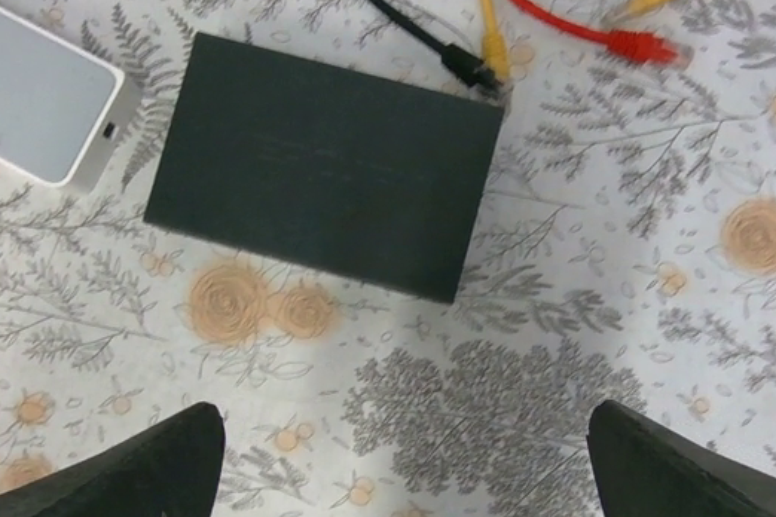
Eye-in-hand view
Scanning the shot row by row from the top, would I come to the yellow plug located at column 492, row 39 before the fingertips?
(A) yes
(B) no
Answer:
(A) yes
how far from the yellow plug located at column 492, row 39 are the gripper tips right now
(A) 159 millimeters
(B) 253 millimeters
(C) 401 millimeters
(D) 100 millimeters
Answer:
(B) 253 millimeters
